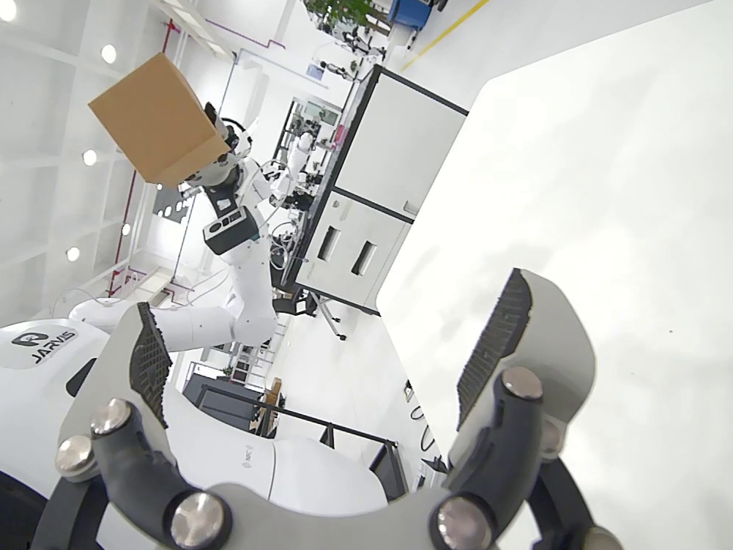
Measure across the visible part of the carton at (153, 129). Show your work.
Physical span: about 8.0 cm
Edges: (122, 152), (197, 98)
Apparent span = sqrt((197 - 122)^2 + (152 - 98)^2) = 92 px
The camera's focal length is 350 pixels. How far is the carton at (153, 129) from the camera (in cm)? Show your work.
Depth = focal length * physical span / apparent span = 350 * 8.0 / 92 = 30.4 cm
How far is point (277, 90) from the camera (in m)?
5.959
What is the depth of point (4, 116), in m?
3.390
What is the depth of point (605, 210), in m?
0.362
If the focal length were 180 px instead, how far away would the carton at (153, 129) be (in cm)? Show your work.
Depth = focal length * physical span / apparent span = 180 * 8.0 / 92 = 15.7 cm
